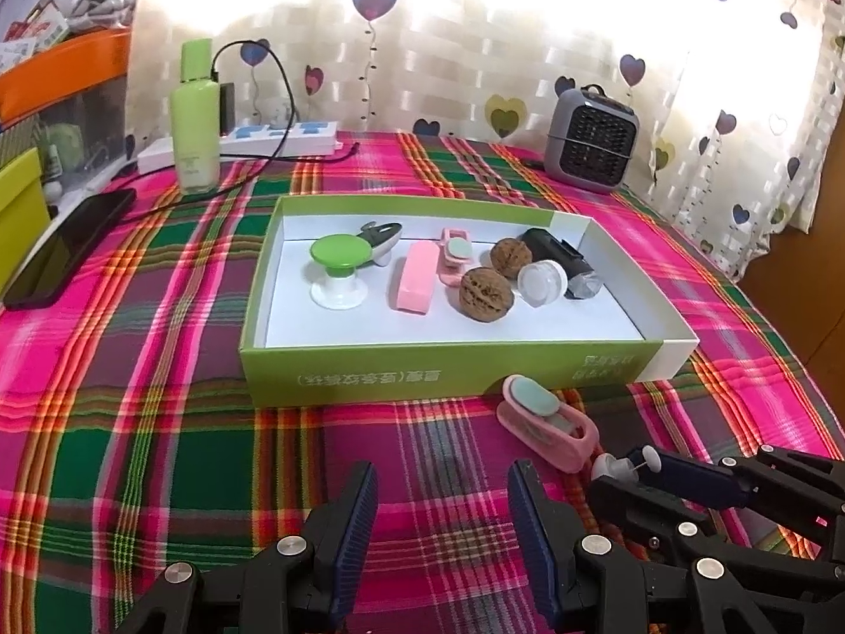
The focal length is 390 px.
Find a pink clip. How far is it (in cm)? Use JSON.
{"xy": [563, 436], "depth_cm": 15.3}
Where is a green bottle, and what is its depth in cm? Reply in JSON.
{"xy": [196, 100], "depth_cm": 22.6}
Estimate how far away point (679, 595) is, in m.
0.060
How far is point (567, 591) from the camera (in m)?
0.067
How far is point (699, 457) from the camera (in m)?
0.184
